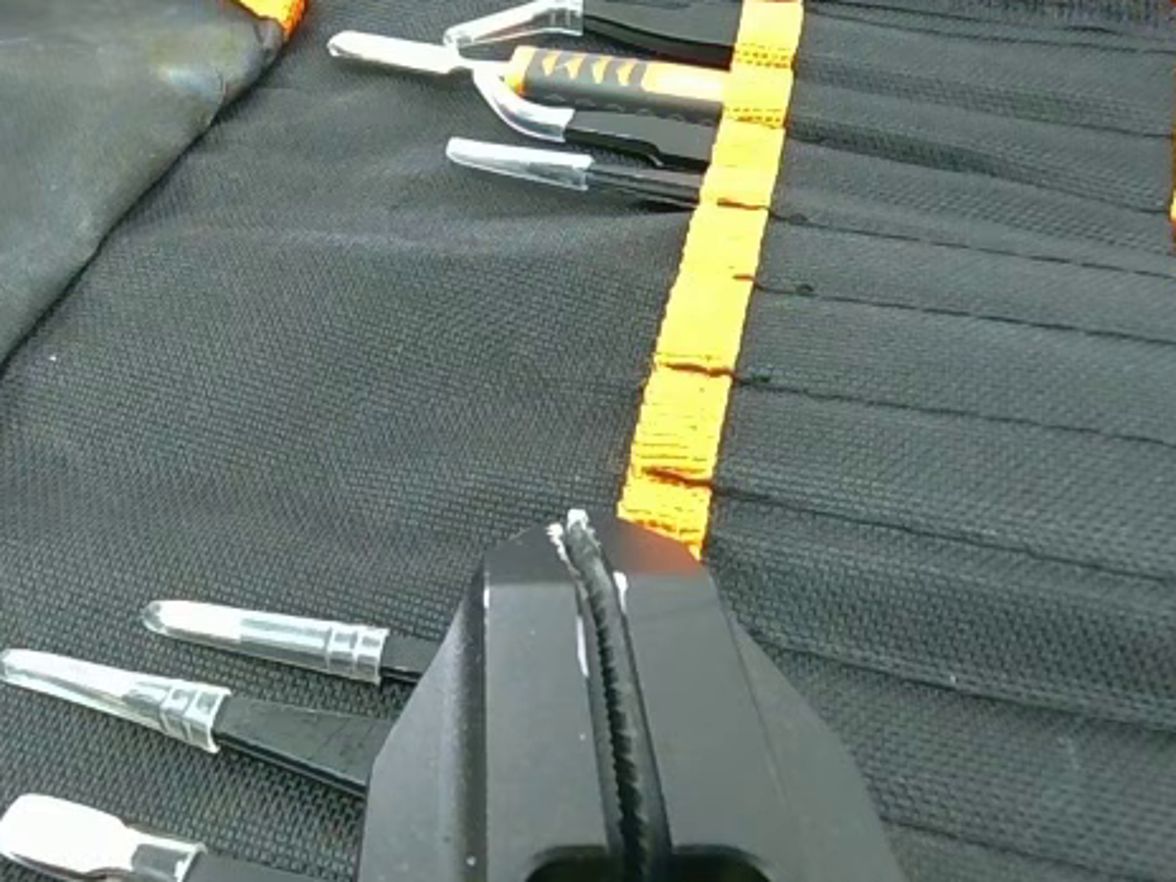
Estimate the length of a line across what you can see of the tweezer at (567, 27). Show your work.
True span ≈ 5.0 cm
Edge pixels: (457, 24), (736, 33)
Span in pixels = √((736 − 457)² + (33 − 24)²) = 279 px
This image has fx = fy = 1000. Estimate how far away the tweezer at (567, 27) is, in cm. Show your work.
Distance = focal length × true span / span in pixels = 1000 × 5.0 / 279 = 17.9 cm
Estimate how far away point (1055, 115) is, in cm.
15.8
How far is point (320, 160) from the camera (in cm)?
17.1
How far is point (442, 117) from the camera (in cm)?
17.6
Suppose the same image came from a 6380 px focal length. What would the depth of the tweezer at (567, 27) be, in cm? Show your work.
Distance = focal length × true span / span in pixels = 6380 × 5.0 / 279 = 114.3 cm
